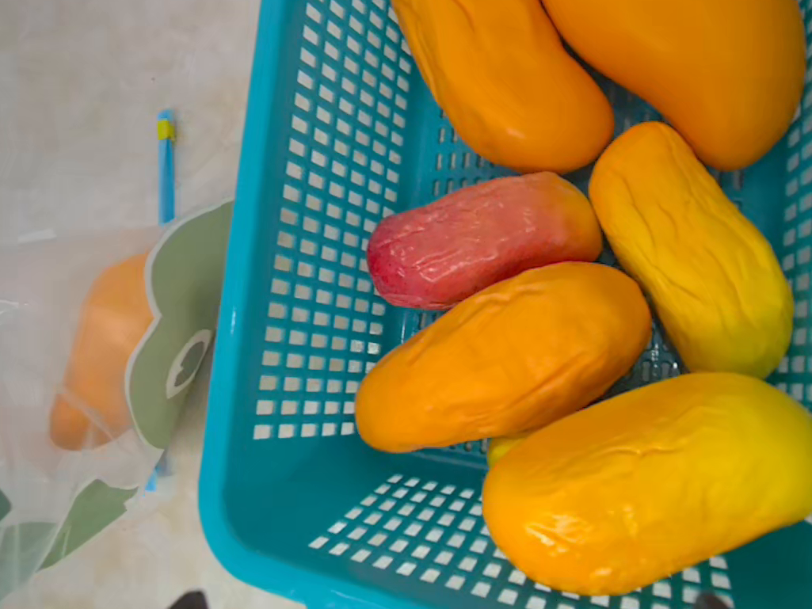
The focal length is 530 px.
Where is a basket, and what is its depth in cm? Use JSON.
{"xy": [345, 525], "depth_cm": 24.2}
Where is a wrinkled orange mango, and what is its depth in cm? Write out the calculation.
Position in the image: (524, 106)
Opposite edges: (426, 82), (543, 12)
Size in pixels = √((543 - 426)² + (82 - 12)²) = 136 px
Physical size ≈ 6.3 cm
Distance from the camera = focal length × physical size / size in pixels = 530 × 6.3 / 136 = 24.6 cm
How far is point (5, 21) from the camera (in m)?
0.514
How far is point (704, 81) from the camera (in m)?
0.215
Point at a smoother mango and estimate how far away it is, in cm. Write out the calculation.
Position in the image: (704, 264)
Opposite edges: (621, 136), (769, 372)
Size in pixels = √((769 - 621)² + (372 - 136)²) = 279 px
Physical size ≈ 11.1 cm
Distance from the camera = focal length × physical size / size in pixels = 530 × 11.1 / 279 = 21.1 cm
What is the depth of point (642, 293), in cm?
22.8
